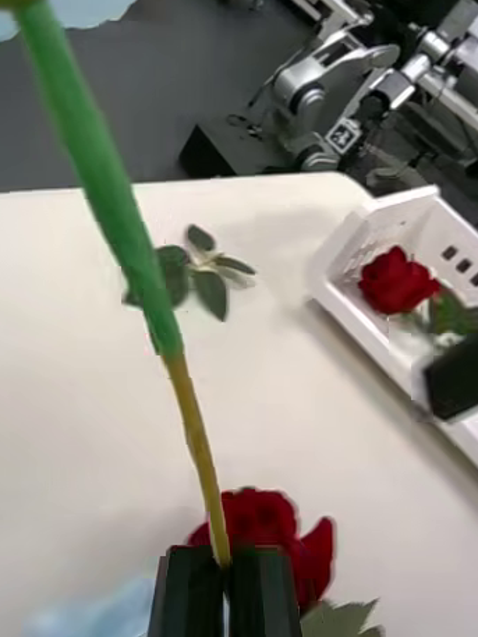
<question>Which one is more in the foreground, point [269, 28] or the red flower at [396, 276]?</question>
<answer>red flower at [396, 276]</answer>
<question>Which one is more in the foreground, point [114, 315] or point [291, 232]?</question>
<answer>point [114, 315]</answer>
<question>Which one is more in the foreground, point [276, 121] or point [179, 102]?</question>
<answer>point [276, 121]</answer>
